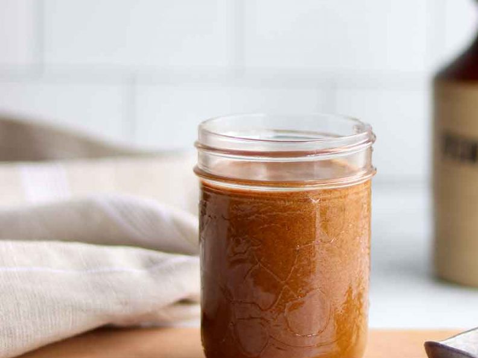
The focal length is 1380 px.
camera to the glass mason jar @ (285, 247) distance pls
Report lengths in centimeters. 53.6cm
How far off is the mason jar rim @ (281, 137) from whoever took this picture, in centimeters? 58.2cm
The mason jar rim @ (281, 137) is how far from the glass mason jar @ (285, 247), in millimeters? 65mm
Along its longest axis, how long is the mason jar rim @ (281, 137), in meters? 0.071m
